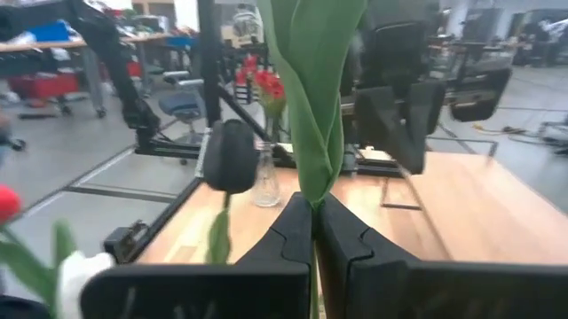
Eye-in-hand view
Prompt: Would you say point x=178, y=166 lies more than 1000 millimetres from where the camera is?
Response: yes

Prompt: Depth order question: does point x=390, y=110 come after point x=356, y=223 going away from the camera?
Response: yes

Prompt: How far is point x=453, y=175 from where the picture was taken in mm?
Response: 523 millimetres or so.

Prompt: Of the two, point x=105, y=242 and point x=84, y=144, which one is farther back?
Response: Farther: point x=84, y=144

Prompt: What depth does the camera see point x=97, y=120 at in mm?
Response: Roughly 3527 millimetres from the viewpoint.

Prompt: How far off is point x=356, y=223 from point x=453, y=175 in mm?
Response: Around 532 millimetres, point to point.

Prompt: Taking depth into account, what's the distance between point x=105, y=242 and point x=97, y=120 in mm?
Response: It's about 3700 millimetres.

